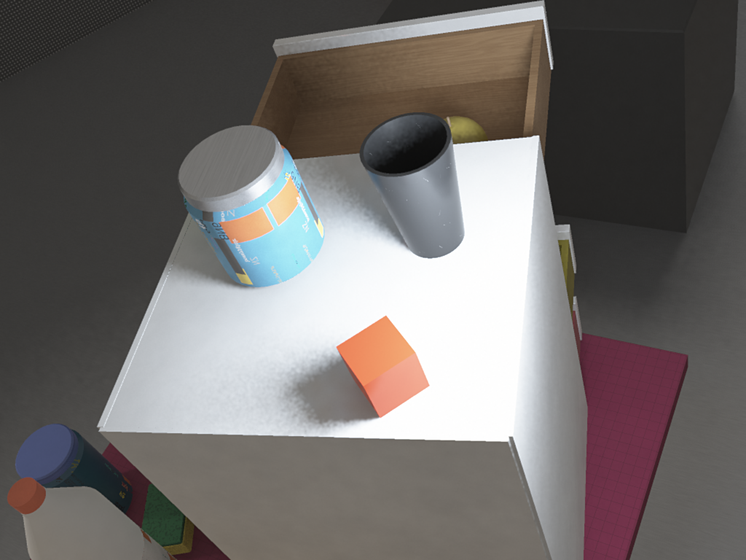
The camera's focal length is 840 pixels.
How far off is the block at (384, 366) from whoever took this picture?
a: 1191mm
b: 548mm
b
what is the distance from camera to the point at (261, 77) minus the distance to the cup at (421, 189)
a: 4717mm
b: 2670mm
b
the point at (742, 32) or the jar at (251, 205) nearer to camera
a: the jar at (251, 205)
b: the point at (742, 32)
a
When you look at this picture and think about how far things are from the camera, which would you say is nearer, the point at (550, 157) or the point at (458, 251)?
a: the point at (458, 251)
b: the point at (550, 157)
a
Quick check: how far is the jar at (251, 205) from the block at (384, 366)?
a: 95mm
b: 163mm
b
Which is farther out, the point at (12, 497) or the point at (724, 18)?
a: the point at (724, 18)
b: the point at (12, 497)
a
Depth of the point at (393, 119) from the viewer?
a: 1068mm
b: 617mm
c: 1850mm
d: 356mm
b
